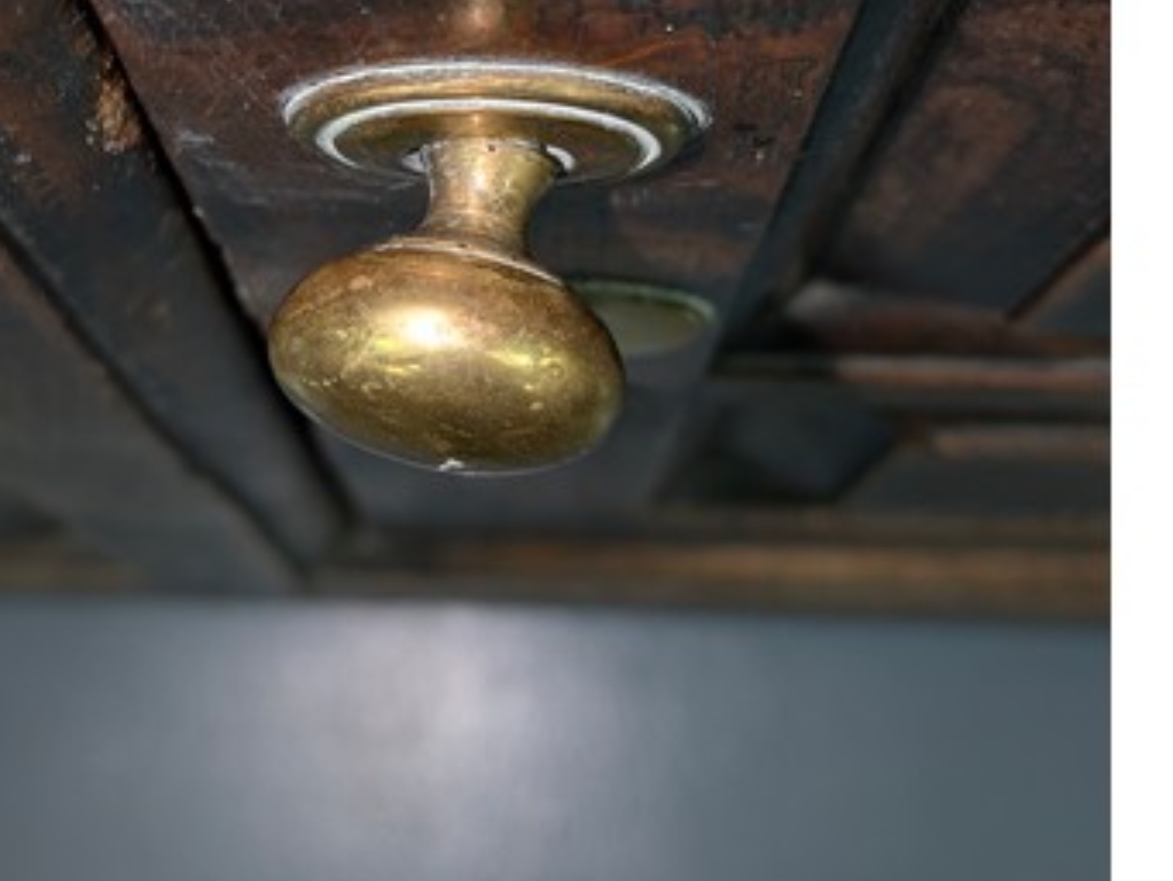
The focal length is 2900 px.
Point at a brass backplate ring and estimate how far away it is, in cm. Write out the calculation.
Pixel: (497, 111)
Endpoints: (283, 108), (706, 122)
Size in the image = sqrt((706 - 283)^2 + (122 - 108)^2) = 423 px
Actual size: about 6.0 cm
Depth = focal length * actual size / size in the image = 2900 * 6.0 / 423 = 41.1 cm
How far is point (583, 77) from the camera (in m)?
0.404
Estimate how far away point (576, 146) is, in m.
0.420
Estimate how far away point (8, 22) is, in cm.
40.6
